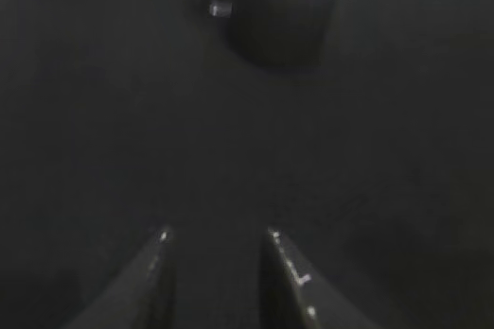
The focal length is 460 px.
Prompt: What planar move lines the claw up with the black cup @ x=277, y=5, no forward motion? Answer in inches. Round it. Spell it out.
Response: right by two inches, then up by two inches

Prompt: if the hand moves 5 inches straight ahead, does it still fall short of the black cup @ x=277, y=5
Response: yes

